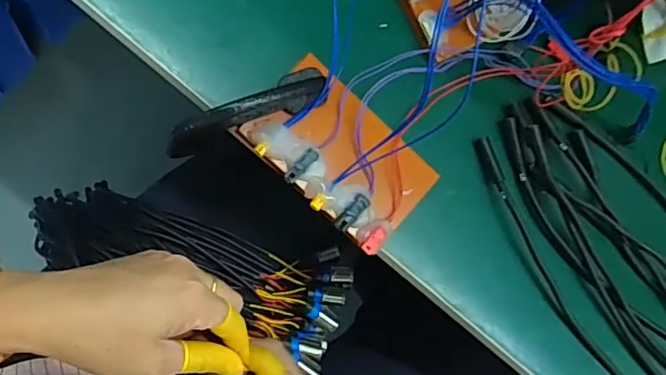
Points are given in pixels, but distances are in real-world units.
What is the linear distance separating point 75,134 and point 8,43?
20.9 centimetres

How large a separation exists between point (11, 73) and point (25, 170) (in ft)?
0.601

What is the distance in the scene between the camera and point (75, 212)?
0.455 m

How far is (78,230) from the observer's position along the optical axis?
0.454 metres

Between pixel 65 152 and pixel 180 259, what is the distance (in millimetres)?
826

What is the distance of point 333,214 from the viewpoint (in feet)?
1.219

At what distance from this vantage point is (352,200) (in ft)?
1.220

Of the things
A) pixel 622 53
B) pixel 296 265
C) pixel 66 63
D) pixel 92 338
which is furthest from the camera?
pixel 66 63

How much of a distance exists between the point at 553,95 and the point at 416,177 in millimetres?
122

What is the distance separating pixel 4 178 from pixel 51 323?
86.6 centimetres

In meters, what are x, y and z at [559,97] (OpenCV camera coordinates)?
(0.154, -0.061, 0.431)

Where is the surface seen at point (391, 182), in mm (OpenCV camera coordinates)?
(36, -2, 385)

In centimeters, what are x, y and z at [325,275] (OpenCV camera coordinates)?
(-0.8, 7.9, 51.8)

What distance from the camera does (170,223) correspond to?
472 mm

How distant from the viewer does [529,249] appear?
16.12 inches

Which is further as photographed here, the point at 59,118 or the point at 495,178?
the point at 59,118

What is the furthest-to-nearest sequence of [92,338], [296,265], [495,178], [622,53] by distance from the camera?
[296,265], [622,53], [495,178], [92,338]

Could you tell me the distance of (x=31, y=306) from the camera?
291 millimetres

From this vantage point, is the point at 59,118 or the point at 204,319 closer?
the point at 204,319

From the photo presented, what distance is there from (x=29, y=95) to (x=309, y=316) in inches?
30.94

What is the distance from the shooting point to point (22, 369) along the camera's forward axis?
413 mm

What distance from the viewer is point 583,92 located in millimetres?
442

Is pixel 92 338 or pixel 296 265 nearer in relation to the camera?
pixel 92 338
